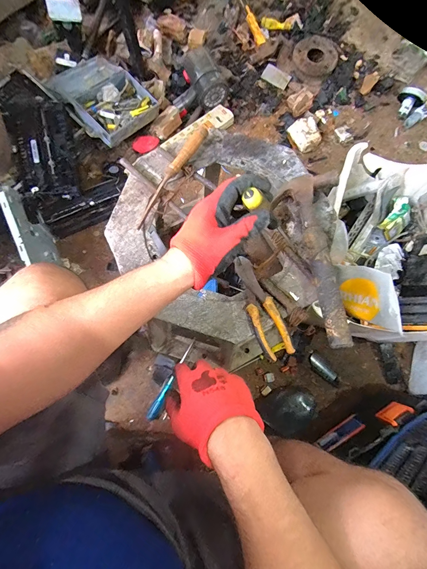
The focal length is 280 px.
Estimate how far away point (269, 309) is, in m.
0.452
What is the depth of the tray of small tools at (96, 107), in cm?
90.1
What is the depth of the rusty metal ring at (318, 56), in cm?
99.5
